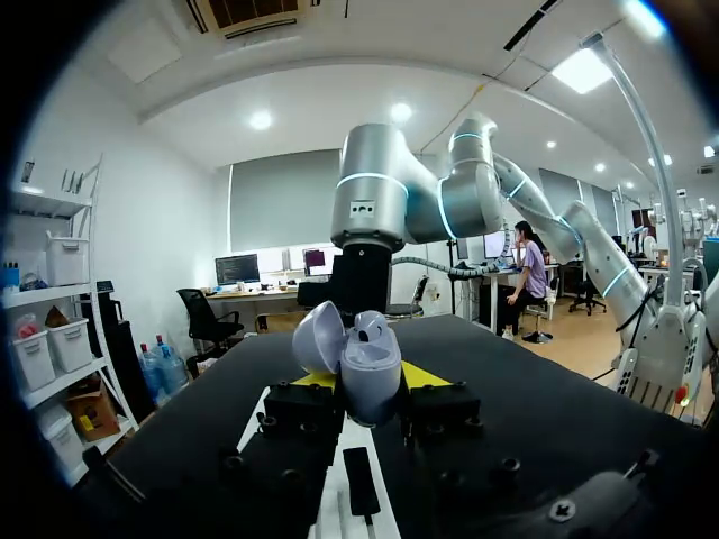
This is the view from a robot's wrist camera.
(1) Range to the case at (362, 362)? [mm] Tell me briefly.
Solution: Maybe 91 mm.
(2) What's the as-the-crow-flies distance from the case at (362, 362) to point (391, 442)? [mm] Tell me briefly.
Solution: It comes to 198 mm.
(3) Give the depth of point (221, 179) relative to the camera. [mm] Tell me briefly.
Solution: Roughly 2662 mm.
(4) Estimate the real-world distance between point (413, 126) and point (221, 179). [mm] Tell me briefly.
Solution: Estimated: 2649 mm.
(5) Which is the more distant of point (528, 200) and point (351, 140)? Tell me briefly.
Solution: Point (528, 200).
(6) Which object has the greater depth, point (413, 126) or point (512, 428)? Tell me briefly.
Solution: Point (413, 126) is further.
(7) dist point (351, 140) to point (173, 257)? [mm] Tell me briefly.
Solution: It comes to 2589 mm.
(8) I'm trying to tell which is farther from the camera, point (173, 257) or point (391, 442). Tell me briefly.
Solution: Point (173, 257) sits farther back.
